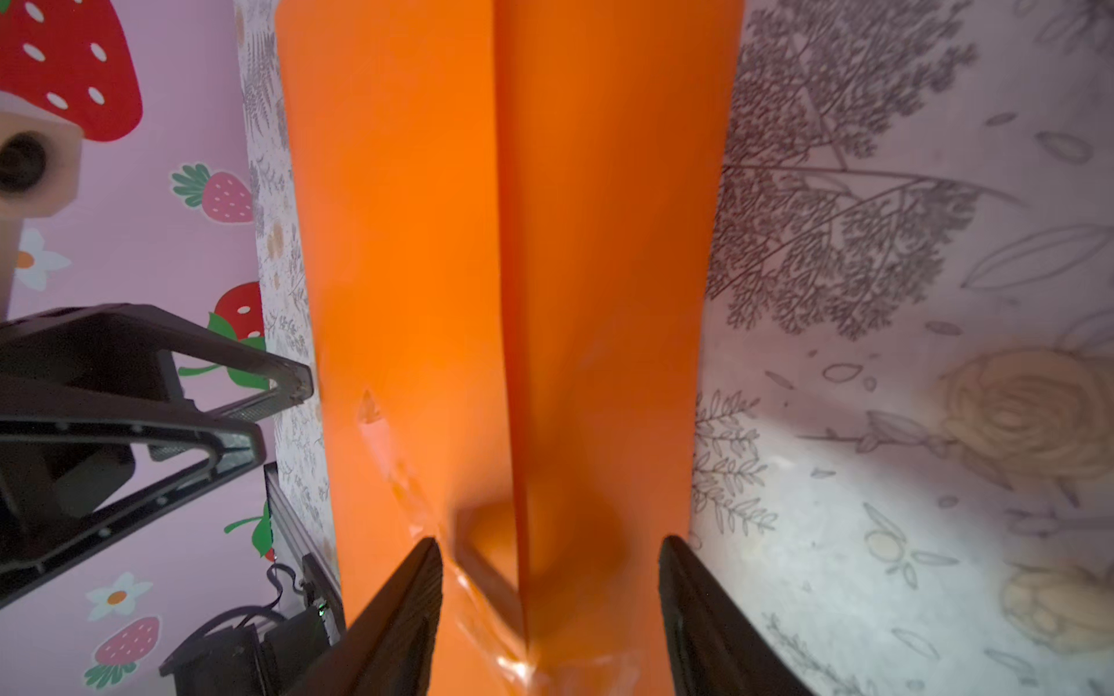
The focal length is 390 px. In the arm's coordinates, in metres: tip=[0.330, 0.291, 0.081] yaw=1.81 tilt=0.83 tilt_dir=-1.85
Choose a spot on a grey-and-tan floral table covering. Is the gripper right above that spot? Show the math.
Grey-and-tan floral table covering: at (903, 462)
Where the gripper would land: (546, 562)
Offset right in the image ≈ 0.061 m
Offset up in the image ≈ 0.020 m
Image right, in the arm's axes = (cos(yaw), sin(yaw)) = (cos(1.81), sin(1.81)) = (-0.237, 0.972)
Image up, in the arm's axes = (-sin(yaw), cos(yaw)) = (-0.972, -0.237)
Move = offset right × image right + offset up × image up = 0.061 × (-0.237, 0.972) + 0.020 × (-0.972, -0.237) = (-0.034, 0.055) m
Target = tip + move = (0.330, 0.291) + (-0.034, 0.055) = (0.296, 0.346) m
Length of the move = √((-0.034)² + 0.055²) = 0.065 m
Lined up (within 0.02 m)? 0.065 ≥ 0.02, so no
